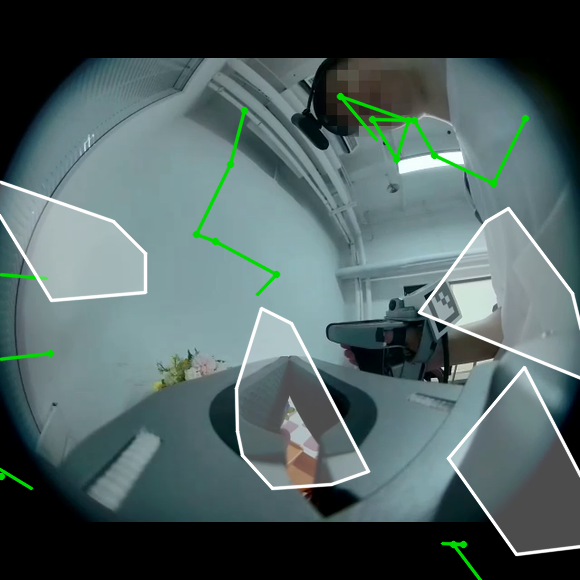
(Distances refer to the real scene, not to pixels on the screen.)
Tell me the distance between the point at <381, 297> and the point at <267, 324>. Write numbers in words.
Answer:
two hundred twenty-nine centimetres
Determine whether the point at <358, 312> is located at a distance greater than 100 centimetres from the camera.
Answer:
yes
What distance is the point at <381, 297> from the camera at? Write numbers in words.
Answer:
two hundred twenty-eight centimetres
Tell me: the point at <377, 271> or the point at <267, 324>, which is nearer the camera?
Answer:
the point at <267, 324>
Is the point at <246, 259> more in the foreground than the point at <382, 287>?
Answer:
yes
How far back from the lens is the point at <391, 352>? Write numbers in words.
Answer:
sixteen centimetres
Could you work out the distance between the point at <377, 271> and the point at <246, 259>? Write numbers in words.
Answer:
two hundred eight centimetres
